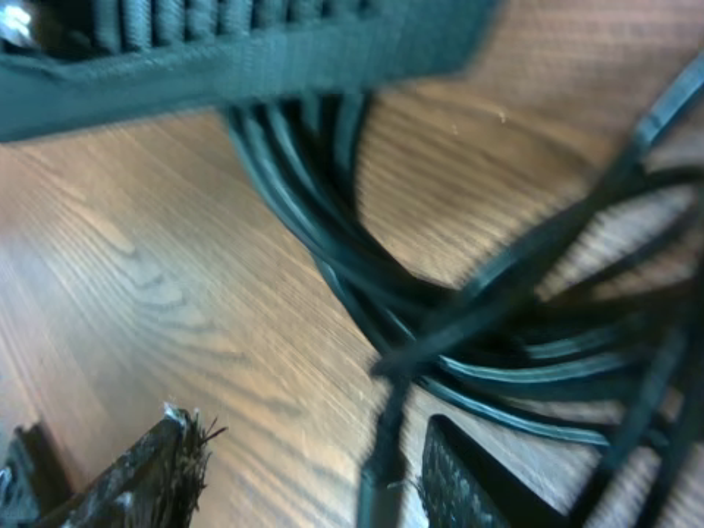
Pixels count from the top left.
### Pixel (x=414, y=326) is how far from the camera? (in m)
0.096 metres

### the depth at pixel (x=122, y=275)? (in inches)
13.4 inches

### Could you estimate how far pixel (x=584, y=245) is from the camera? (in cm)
16.9 centimetres

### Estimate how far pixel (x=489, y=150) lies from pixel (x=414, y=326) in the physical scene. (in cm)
11.8 centimetres

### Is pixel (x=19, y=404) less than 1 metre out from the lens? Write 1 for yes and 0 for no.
1

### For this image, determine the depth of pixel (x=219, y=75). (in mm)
67 millimetres

